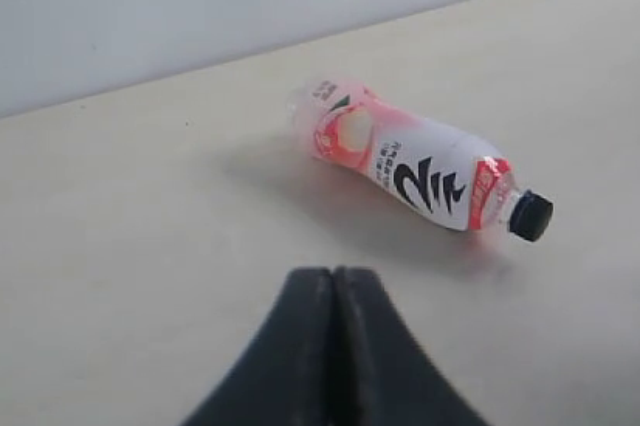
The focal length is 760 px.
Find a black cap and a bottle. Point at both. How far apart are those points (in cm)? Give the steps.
Black cap: at (532, 213), depth ~ 49.9 cm
Bottle: at (439, 169), depth ~ 50.6 cm
Gap across the image ~ 6.6 cm
Depth gap = 50.6 - 49.9 = 0.7 cm
Total distance = sqrt(gap across the image**2 + depth gap**2) = sqrt(6.6**2 + 0.7**2) = 6.6 cm
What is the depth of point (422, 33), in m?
0.77
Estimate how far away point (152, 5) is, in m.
0.65
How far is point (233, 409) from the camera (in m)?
0.08
